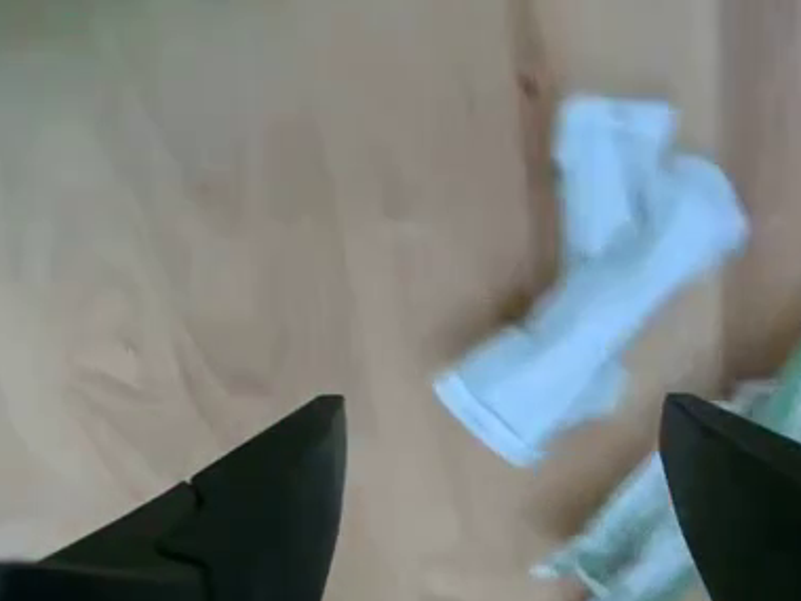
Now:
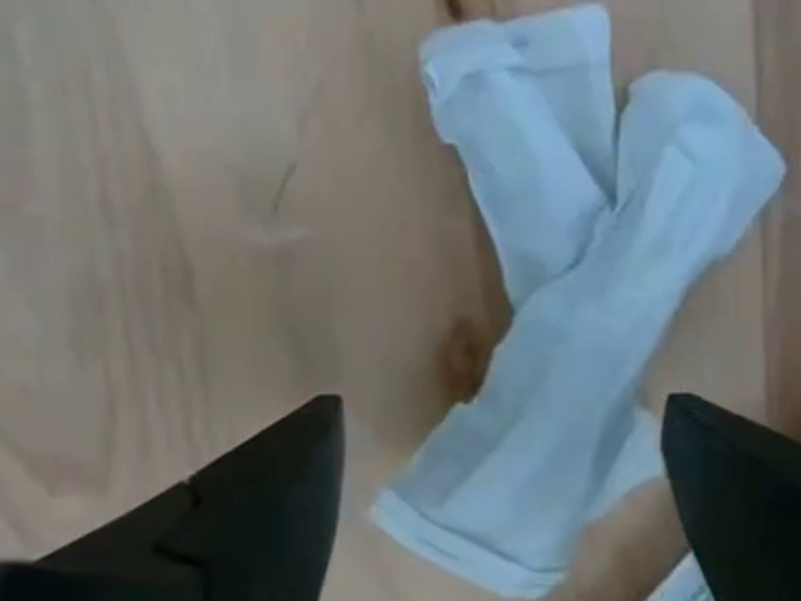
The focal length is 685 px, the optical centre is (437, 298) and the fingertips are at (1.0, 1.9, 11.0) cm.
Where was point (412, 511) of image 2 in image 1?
[464, 389]
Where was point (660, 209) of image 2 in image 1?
[667, 235]
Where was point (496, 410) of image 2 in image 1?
[535, 338]
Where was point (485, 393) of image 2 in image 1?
[528, 326]
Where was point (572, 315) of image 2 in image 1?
[597, 288]
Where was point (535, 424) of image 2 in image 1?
[563, 350]
